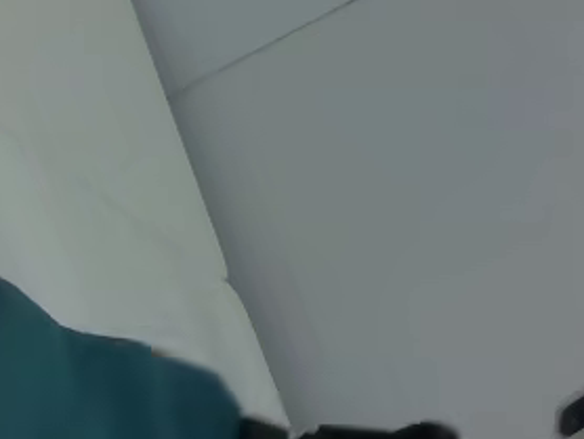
What's the distance to pixel <471, 238> from the camera position? Answer: 38.2 in or so.
What's the distance to pixel <528, 324> from the camera position? Answer: 37.2 in or so.
What's the distance to pixel <26, 34> from the camera position? Answer: 29.9 in or so.
What's the distance to pixel <395, 208> from the camera position? Answer: 39.1 in or so.
What's the distance to pixel <419, 26> from the camera position? Answer: 40.3 in or so.
What's the distance to pixel <211, 76> from the camera position? Answer: 42.0 in or so.
how far between pixel <26, 34> and pixel <471, 238> Answer: Around 15.0 in, point to point.
